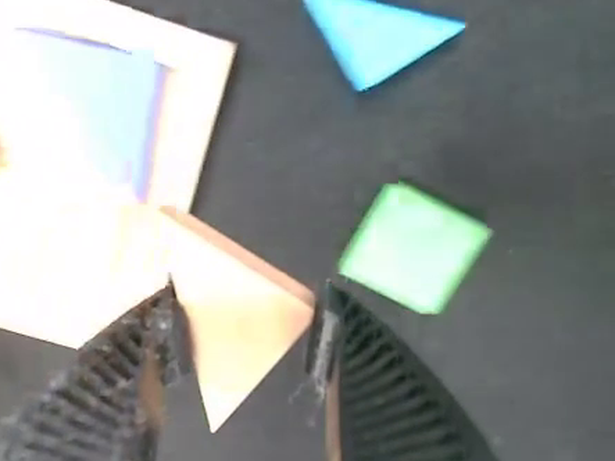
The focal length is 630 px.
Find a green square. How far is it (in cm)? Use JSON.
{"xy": [415, 247], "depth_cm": 21.1}
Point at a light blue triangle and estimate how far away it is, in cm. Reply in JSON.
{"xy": [379, 32], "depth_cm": 19.1}
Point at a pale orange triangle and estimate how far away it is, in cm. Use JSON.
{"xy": [231, 318], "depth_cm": 12.5}
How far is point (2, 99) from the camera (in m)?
0.203
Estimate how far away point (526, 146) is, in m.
0.211
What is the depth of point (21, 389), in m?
0.243
